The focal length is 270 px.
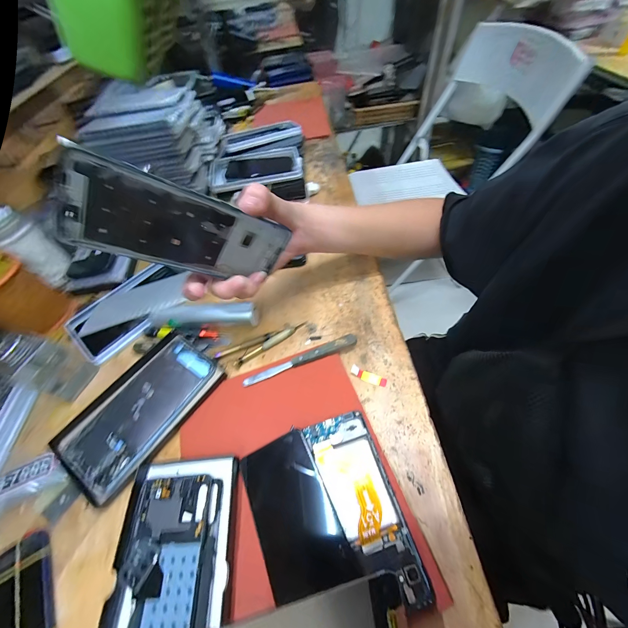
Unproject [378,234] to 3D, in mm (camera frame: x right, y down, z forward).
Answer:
(84, -103, 354)

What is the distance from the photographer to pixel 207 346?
1.194 ft

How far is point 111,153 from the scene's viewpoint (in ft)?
1.513

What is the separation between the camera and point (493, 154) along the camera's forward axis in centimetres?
125.0

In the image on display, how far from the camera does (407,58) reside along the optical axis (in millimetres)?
1023

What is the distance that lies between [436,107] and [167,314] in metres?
1.194

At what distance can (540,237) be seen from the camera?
0.723 feet

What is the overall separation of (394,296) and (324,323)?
0.986 m

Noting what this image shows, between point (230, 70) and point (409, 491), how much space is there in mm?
1849

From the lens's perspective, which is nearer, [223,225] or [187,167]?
[223,225]

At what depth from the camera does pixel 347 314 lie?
379 mm

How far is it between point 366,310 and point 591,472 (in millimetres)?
257

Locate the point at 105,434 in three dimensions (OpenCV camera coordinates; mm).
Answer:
(-228, 132, 298)

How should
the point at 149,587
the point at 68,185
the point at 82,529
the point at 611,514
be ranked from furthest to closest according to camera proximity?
the point at 82,529 > the point at 149,587 > the point at 611,514 > the point at 68,185

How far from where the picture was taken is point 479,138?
124.6 centimetres

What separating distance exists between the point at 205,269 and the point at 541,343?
297 mm

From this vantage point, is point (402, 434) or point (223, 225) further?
point (402, 434)

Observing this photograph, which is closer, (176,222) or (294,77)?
(176,222)

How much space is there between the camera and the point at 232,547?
0.236 m

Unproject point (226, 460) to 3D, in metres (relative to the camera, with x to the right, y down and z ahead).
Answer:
(-0.088, 0.147, 0.275)

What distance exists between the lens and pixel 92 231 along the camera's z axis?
0.196 meters

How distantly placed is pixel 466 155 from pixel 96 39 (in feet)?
4.835

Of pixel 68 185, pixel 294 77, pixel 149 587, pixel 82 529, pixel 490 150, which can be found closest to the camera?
pixel 68 185
